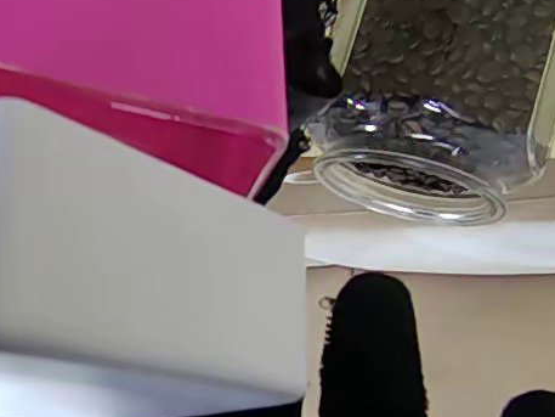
Input: Pixel <522, 148> and pixel <192, 23>: which of them is farther from the lens?
Output: pixel <522, 148>
Input: What's the distance between pixel <86, 86> and pixel <52, 286>, in mm?
Output: 40 mm
Input: depth from camera for pixel <52, 286>
Answer in mm.
Output: 72 mm
Input: Which one is more distant from the lens: pixel <66, 230> or pixel <163, 20>?
Output: pixel <163, 20>
